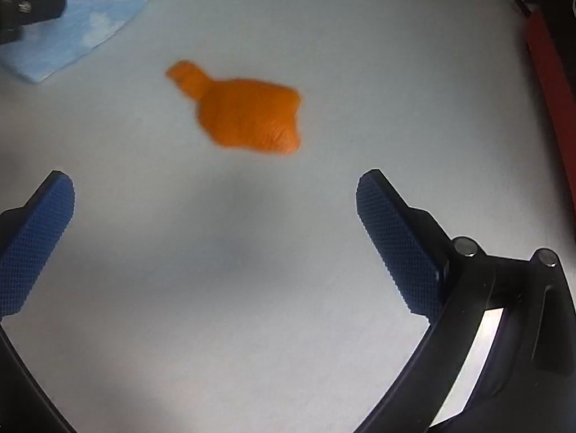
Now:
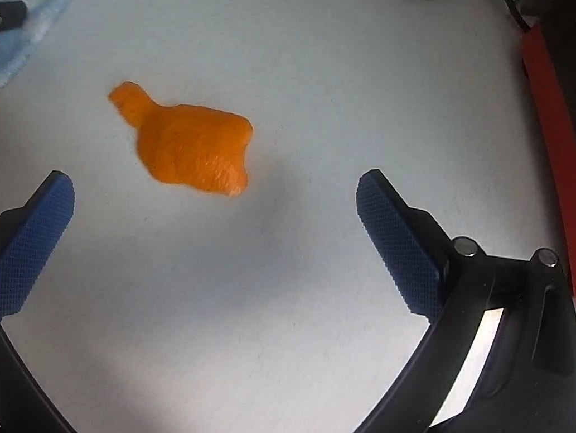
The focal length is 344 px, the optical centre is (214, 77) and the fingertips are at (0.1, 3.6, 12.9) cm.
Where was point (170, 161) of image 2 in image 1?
[232, 126]
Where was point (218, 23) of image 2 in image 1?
[259, 9]
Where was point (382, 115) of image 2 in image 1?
[408, 92]
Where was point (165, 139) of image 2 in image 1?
[226, 107]
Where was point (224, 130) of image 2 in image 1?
[278, 98]
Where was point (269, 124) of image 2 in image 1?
[313, 97]
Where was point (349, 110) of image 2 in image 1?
[380, 87]
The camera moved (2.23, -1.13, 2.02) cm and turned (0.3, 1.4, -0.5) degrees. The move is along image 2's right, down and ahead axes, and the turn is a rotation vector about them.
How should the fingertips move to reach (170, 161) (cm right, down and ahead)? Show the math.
Same point in image 1: (232, 126)
Lens distortion: small
With the camera's turn undone = (232, 126) rotated by (-0.3, -1.4, 0.5) degrees = (223, 128)
Disparity in x = 223 - 170 = 53 px
Pixels from centre = 223 - 214 = 9 px
Depth = (focal length · move right - pixels from centre · move ahead) / disparity = (344 · 2.23 - 9 · 2.02) / 53 = (767.12 - 18.18) / 53 = 748.94 / 53 = 14.1 cm
Right of the camera = (x - centre x) · depth / focal length = (170 - 214) · 14.1 / 344 = -1.8 cm
Down from the camera = (y - centre y) · depth / focal length = (161 - 77) · 14.1 / 344 = 3.4 cm
Offset = (right, down, depth) - fingertips = (-1.8, 3.4, 14.1) - (0.1, 3.6, 12.9) = (-1.9, -0.2, 1.2) cm
Between the fingers? maybe
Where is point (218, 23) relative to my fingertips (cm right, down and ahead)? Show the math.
Same point in image 1: (259, 9)
Lens distortion: small
With the camera's turn undone = (259, 9) rotated by (-0.3, -1.4, 0.5) degrees = (251, 11)
Disparity in x = 251 - 218 = 33 px
Pixels from centre = 251 - 214 = 37 px
Depth = (focal length · move right - pixels from centre · move ahead) / disparity = (344 · 2.23 - 37 · 2.02) / 33 = (767.12 - 74.74) / 33 = 692.38 / 33 = 21.0 cm
Right of the camera = (x - centre x) · depth / focal length = (218 - 214) · 21.0 / 344 = 0.2 cm
Down from the camera = (y - centre y) · depth / focal length = (23 - 77) · 21.0 / 344 = -3.3 cm
Offset = (right, down, depth) - fingertips = (0.2, -3.3, 21.0) - (0.1, 3.6, 12.9) = (0.1, -6.9, 8.1) cm
Between the fingers? no
